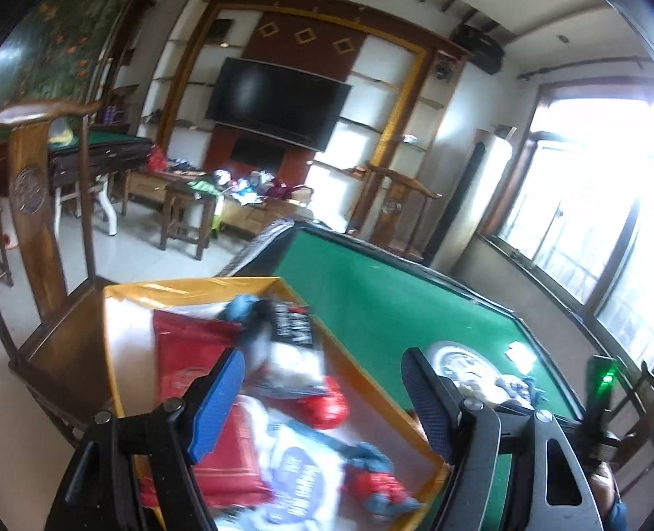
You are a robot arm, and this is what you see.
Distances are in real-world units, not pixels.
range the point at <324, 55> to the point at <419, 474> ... 266.3 centimetres
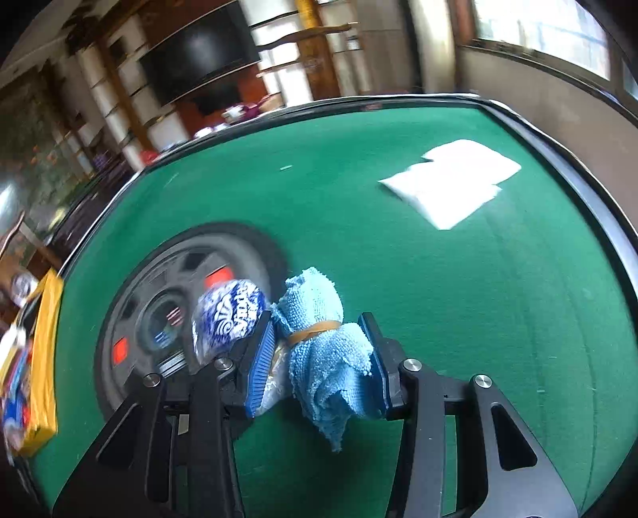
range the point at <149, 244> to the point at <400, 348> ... 29.0 centimetres
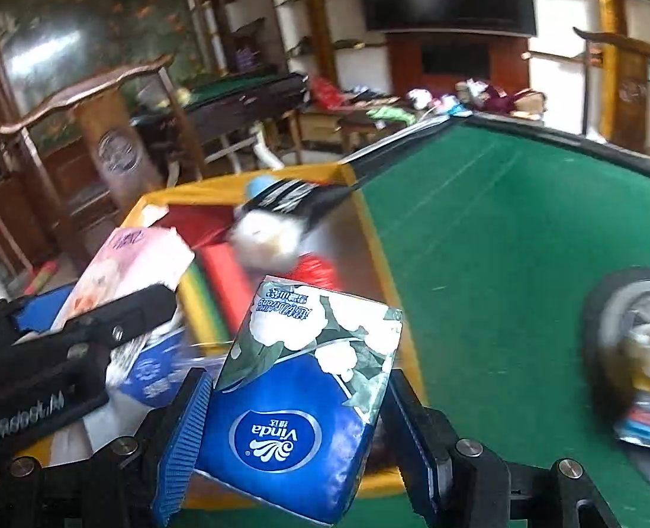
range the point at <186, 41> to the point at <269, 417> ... 338.8 centimetres
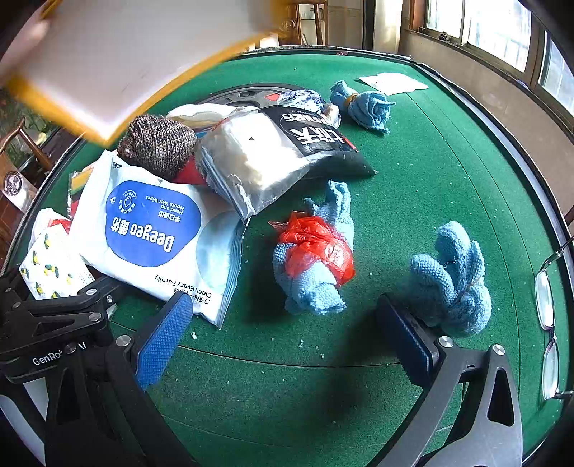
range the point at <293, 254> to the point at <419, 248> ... 9.7 centimetres
